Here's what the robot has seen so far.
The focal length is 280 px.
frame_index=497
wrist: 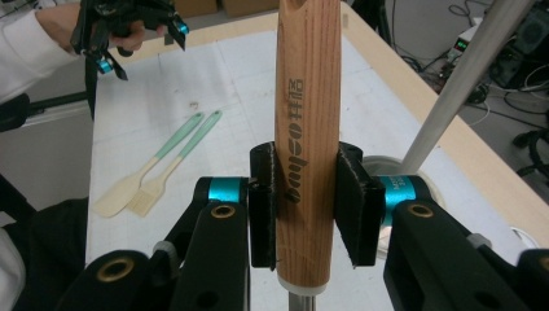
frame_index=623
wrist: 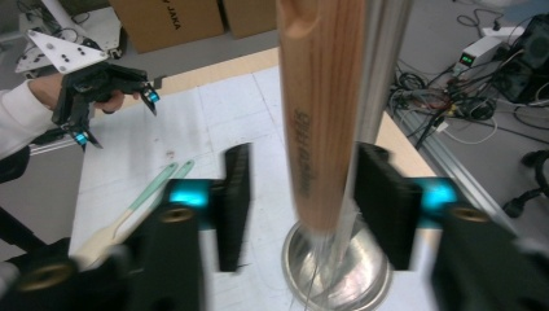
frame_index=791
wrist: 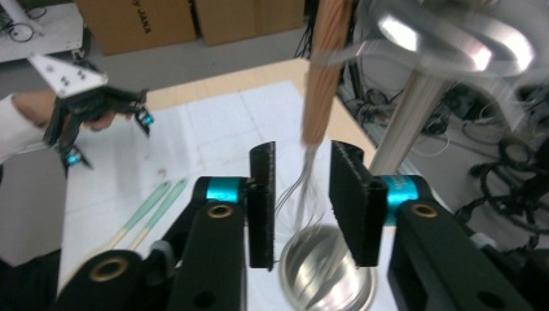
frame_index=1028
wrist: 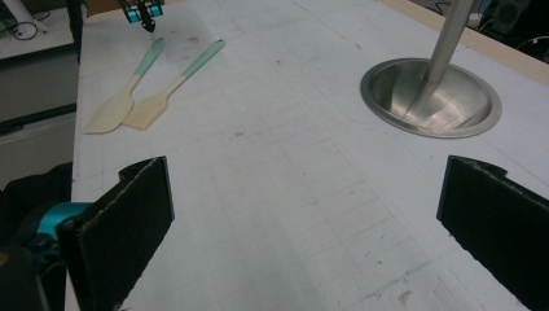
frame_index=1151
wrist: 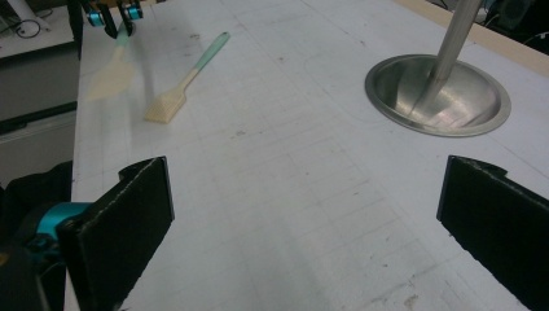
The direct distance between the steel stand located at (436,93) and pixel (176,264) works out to 29.8 centimetres.
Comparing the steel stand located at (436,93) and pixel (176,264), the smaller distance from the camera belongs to pixel (176,264).
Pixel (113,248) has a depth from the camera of 6.3 centimetres.
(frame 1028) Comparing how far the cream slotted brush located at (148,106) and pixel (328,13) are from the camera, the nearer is the cream slotted brush located at (148,106).
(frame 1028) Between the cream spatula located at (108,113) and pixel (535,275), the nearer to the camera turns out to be pixel (535,275).
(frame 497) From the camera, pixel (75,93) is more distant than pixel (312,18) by 135.5 centimetres.
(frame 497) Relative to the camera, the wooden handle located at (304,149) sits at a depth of 8.9 centimetres.
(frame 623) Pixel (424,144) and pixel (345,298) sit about 105.8 centimetres from each other.
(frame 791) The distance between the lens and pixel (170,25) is 180.8 centimetres.
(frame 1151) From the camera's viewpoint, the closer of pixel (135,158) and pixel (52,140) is pixel (135,158).
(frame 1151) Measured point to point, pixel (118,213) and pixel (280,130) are 22.8 centimetres apart.
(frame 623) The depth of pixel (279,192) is 45.4 centimetres.
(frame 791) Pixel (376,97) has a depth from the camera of 151.4 centimetres.
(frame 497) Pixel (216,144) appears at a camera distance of 43.6 centimetres.
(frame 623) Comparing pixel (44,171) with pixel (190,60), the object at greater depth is pixel (190,60).
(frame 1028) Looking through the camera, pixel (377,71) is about 34.8 centimetres away.
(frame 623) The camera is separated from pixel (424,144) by 121.7 centimetres.
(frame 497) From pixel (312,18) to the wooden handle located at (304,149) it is 3.8 centimetres.
